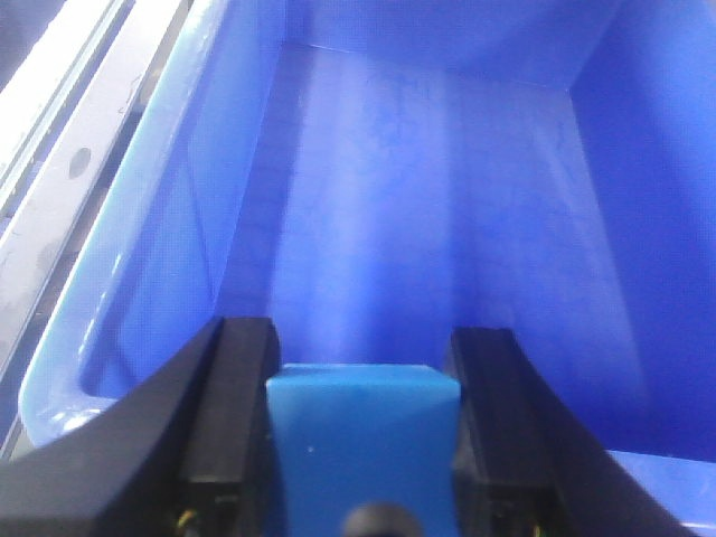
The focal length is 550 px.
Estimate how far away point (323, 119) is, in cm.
50.6
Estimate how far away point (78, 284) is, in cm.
19.0
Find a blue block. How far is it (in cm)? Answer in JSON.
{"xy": [366, 433], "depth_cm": 9.3}
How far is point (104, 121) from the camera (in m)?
0.438
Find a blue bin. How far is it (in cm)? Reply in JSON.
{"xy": [376, 176], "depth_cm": 47.4}
